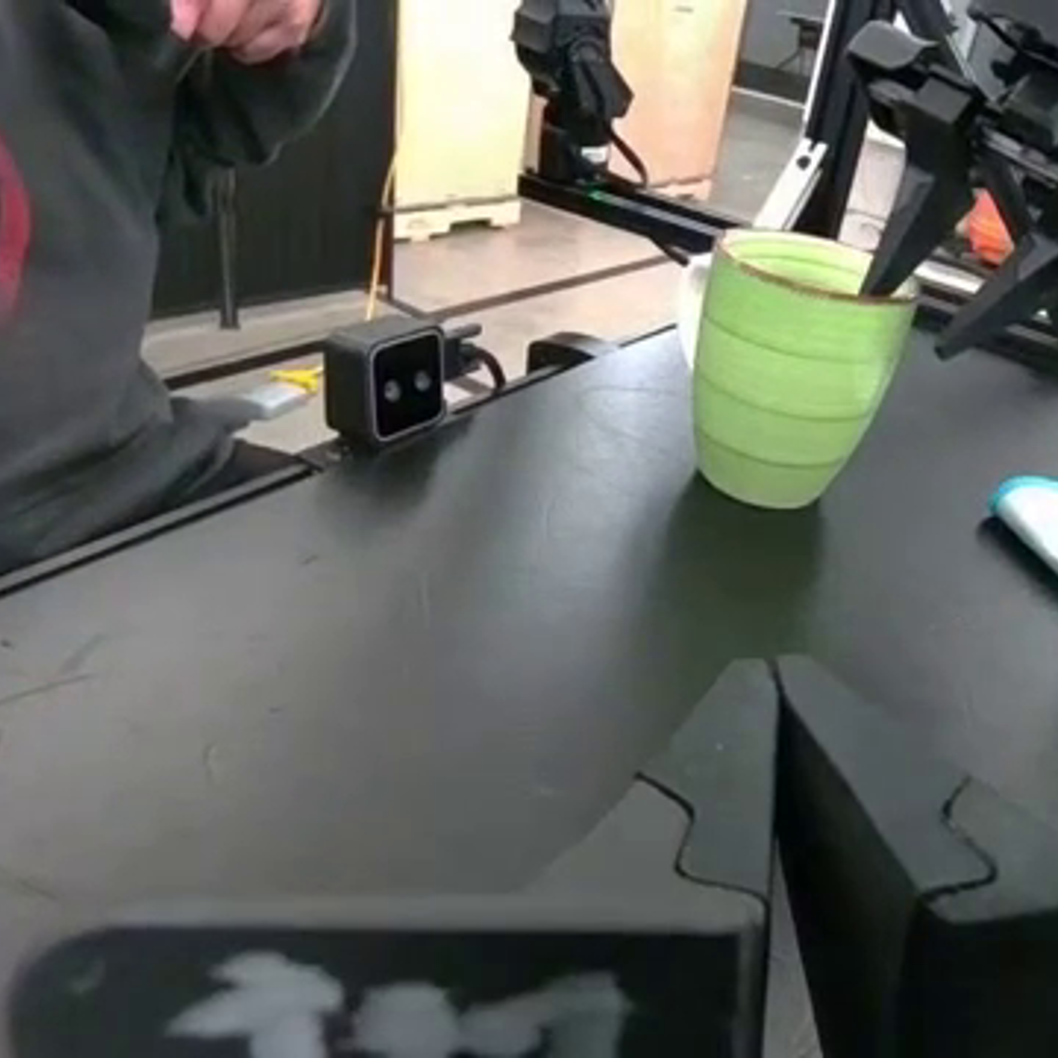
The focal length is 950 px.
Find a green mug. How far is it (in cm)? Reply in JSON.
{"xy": [797, 342], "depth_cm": 38.1}
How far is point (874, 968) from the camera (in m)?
0.065
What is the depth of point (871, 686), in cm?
33.6
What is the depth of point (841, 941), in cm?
7.3
